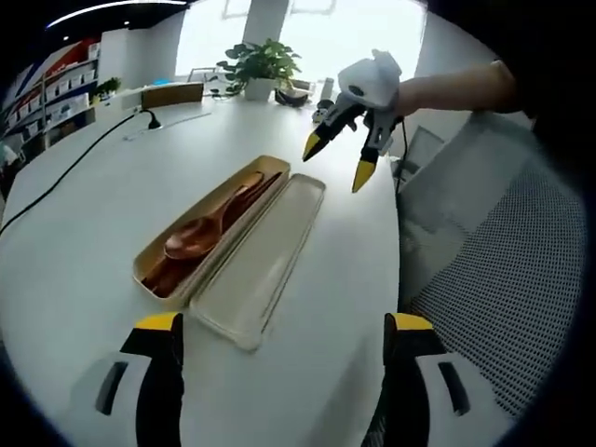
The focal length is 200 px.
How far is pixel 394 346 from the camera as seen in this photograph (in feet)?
0.22

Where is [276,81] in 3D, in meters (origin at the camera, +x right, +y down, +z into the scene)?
(-0.073, -0.725, 0.799)

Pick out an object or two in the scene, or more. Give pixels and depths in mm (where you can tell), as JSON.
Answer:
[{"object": "open beige cutlery case", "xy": [149, 263], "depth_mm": 126}, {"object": "cardboard box", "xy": [169, 93], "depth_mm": 599}, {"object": "empty lid", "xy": [265, 261], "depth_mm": 172}, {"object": "grey mesh chair", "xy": [503, 279]}, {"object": "potted plant", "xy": [256, 65], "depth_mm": 703}, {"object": "wooden spoon", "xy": [191, 239], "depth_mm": 144}]

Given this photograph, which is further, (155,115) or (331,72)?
(331,72)

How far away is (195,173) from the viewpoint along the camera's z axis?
0.25 metres

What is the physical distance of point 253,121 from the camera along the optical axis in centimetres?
50.5

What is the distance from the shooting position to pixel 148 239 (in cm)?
15.7

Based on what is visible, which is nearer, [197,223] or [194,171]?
[197,223]

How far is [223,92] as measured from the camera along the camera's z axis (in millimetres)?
706

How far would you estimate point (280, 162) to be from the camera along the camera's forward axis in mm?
278

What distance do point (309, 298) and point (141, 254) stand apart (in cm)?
14.1

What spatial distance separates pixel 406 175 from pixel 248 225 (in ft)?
4.88

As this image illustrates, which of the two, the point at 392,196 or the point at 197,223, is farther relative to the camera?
the point at 392,196

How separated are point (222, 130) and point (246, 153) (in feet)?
0.48

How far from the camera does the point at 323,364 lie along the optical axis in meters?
0.11

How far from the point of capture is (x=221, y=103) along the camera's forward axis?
0.69 meters

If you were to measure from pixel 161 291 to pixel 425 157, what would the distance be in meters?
1.63

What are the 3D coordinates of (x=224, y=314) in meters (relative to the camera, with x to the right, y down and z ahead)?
(-0.048, 0.065, 0.128)
